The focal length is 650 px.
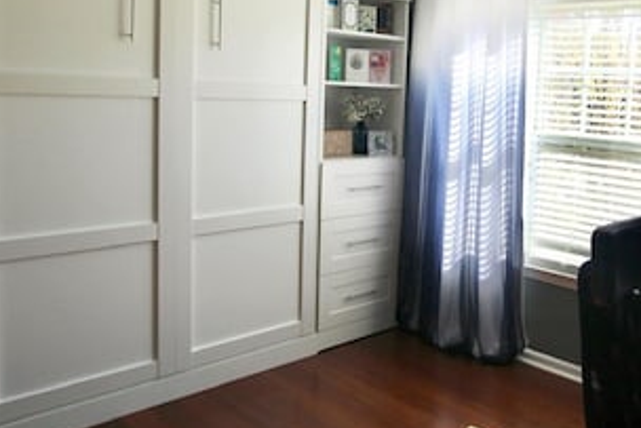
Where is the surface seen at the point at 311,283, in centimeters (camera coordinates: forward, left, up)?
(368, 3, -37)

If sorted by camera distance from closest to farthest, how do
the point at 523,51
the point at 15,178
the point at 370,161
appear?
the point at 15,178, the point at 523,51, the point at 370,161

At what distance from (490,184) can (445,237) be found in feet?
1.39

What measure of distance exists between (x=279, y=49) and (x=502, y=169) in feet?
4.36

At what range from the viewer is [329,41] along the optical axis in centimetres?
381

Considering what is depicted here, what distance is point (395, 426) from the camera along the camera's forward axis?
298cm

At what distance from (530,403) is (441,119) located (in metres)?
1.59

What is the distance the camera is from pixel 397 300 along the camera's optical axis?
4138 mm

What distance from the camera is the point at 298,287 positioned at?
12.0 feet

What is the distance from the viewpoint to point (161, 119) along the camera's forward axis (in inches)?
118

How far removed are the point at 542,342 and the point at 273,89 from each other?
6.52ft

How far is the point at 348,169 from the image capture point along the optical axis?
12.3 ft

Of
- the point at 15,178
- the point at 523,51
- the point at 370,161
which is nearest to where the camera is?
the point at 15,178

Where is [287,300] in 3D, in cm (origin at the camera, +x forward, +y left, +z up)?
(362, 15, -45)

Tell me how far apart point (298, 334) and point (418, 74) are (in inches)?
64.3

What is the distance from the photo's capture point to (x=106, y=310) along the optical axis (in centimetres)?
305

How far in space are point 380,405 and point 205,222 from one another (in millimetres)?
1194

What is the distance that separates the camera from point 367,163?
382 centimetres

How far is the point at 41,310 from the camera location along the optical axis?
9.52 ft

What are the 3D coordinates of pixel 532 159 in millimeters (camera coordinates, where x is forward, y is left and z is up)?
(3451, -1174, 300)

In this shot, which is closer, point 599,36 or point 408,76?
point 599,36

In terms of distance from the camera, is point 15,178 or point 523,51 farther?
point 523,51
